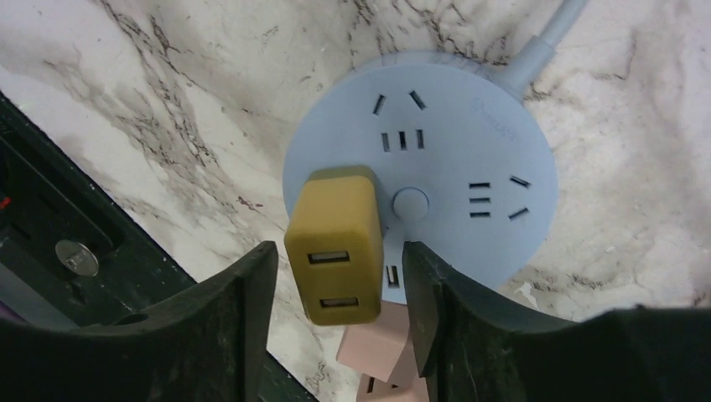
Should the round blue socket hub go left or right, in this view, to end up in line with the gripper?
Left
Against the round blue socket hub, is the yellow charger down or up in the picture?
Down
